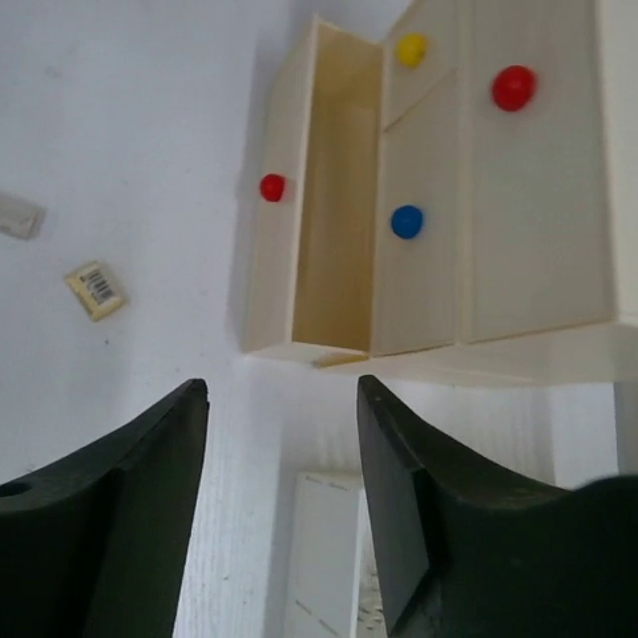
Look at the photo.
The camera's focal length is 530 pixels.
what's the forward distance to the drawer @ (428, 19) from the fingertips along the approach axis
I need it in cm. Answer: That'd be 26.0 cm.
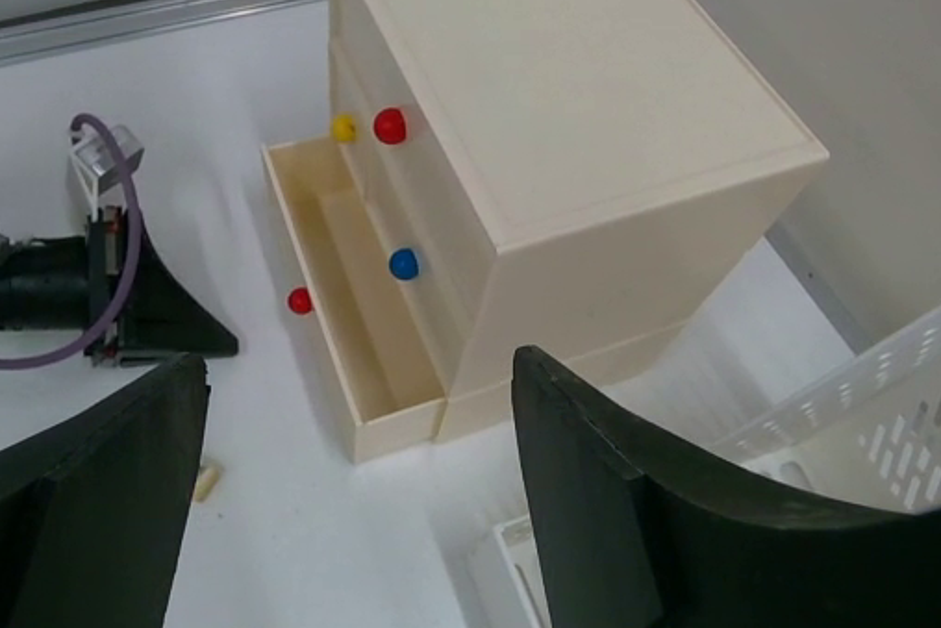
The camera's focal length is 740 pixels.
what's the forward distance to the drawer @ (367, 341) from the fingertips along the approach axis
I need it in cm. Answer: That'd be 22.2 cm.
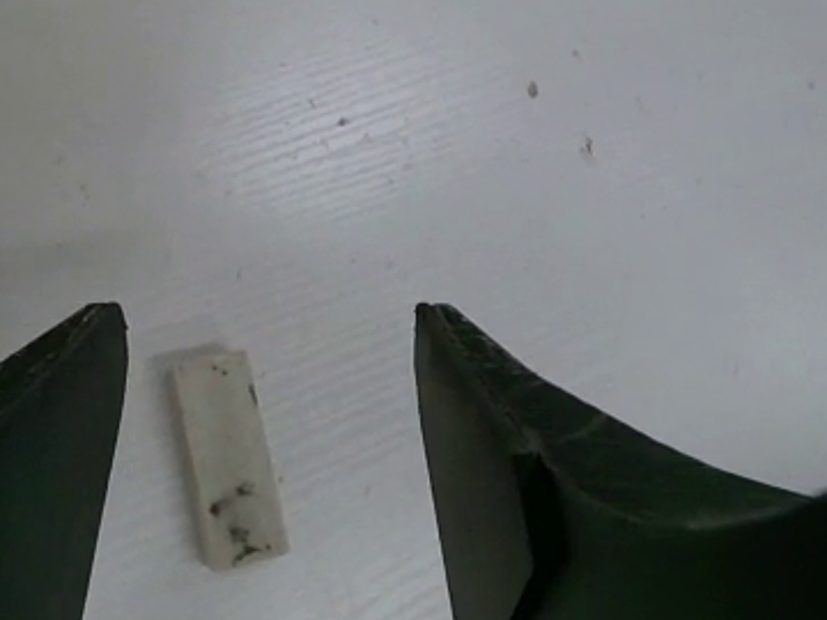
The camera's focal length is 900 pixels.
what's the forward distance to the small white block @ (237, 504) from the fingertips along the approach axis
I need it in cm. Answer: That'd be 0.7 cm.
